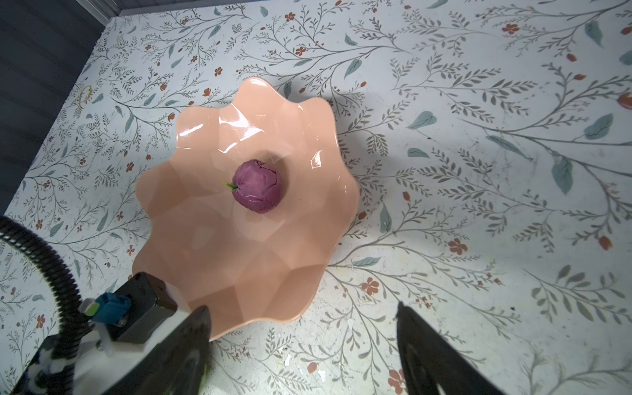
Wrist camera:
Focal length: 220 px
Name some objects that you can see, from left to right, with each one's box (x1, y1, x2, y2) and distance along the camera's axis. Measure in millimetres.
pink scalloped bowl: [132, 78, 359, 340]; 249 mm
purple round vegetable: [224, 159, 282, 214]; 228 mm

